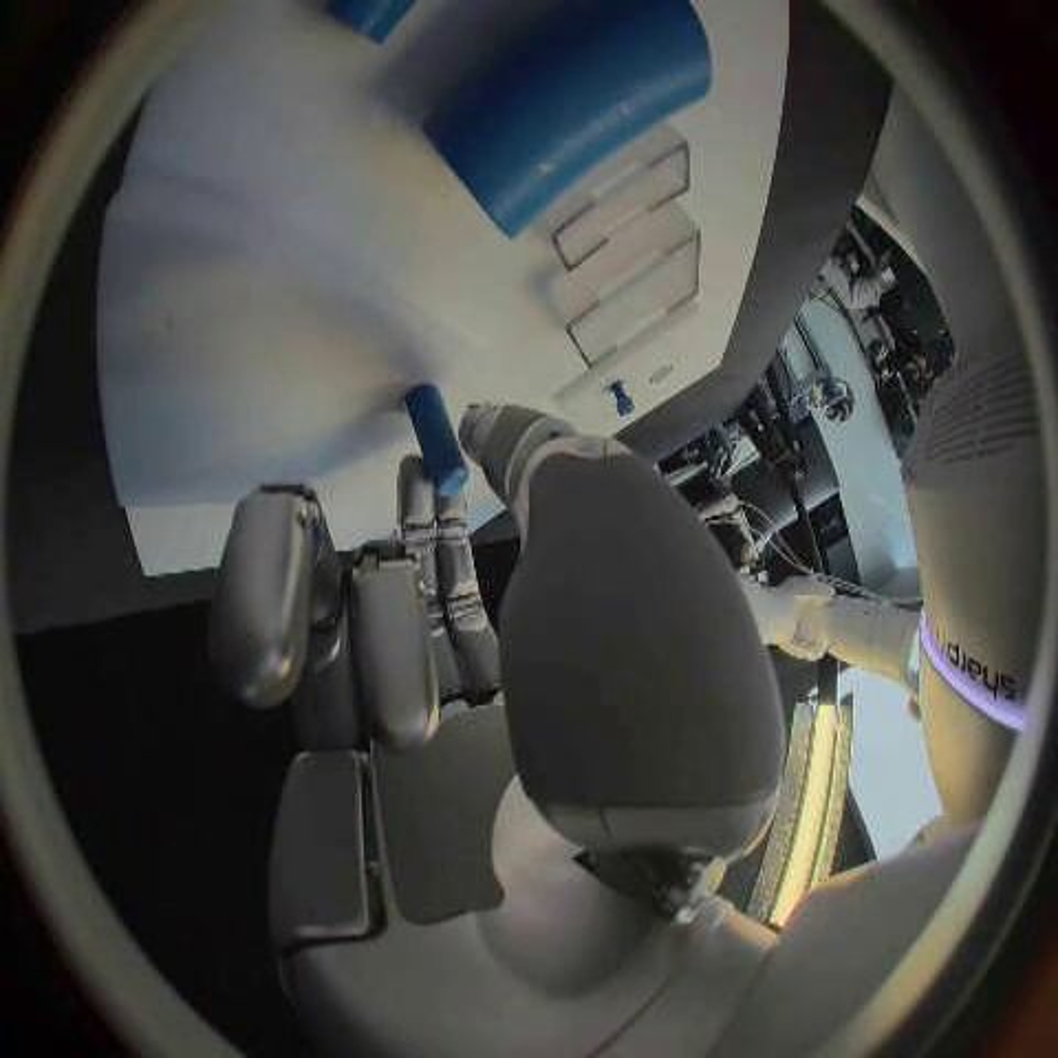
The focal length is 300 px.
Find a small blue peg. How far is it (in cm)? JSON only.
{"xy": [433, 437], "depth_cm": 12.1}
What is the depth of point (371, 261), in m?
0.072
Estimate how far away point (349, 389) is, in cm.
11.0
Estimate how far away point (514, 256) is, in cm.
9.5
